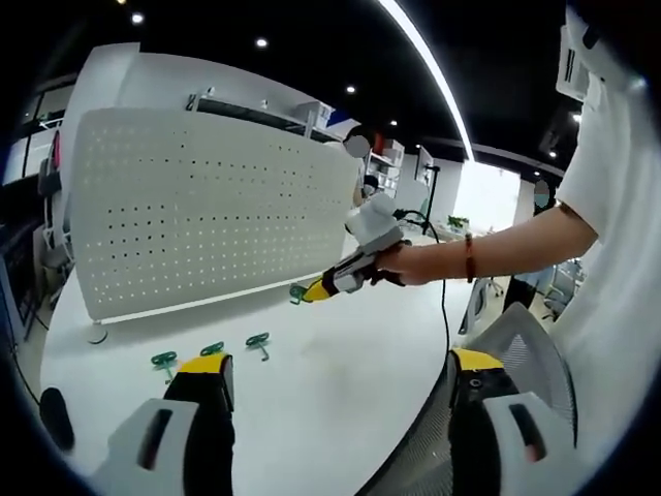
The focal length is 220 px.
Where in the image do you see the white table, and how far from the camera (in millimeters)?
(342,350), 356 millimeters

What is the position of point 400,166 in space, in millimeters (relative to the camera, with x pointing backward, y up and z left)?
(-5029, 2169, -1612)

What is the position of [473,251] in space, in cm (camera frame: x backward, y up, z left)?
(-24.9, 0.2, -18.2)

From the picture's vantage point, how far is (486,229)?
4643mm

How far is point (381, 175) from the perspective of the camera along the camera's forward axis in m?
4.427

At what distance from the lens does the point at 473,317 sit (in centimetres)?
101.4

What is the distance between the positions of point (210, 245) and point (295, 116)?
313.4cm

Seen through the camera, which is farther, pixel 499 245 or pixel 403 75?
pixel 403 75

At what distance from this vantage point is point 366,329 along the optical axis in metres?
0.431

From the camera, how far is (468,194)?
4858mm

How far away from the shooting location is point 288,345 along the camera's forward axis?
1.127ft

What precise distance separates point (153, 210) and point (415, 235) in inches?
76.31

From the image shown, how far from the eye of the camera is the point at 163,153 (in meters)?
0.243

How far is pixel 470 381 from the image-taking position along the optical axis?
68mm

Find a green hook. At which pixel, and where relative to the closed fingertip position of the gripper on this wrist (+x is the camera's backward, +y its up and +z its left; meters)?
[297, 293], offset (-0.228, -0.017, 0.060)

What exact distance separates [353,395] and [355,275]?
17.6cm

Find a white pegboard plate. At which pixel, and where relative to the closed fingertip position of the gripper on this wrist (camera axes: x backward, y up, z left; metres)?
(207,222), offset (-0.228, 0.107, 0.236)

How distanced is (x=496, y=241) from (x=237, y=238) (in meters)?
0.453

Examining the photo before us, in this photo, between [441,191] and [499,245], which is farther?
[441,191]

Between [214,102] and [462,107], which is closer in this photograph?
[214,102]
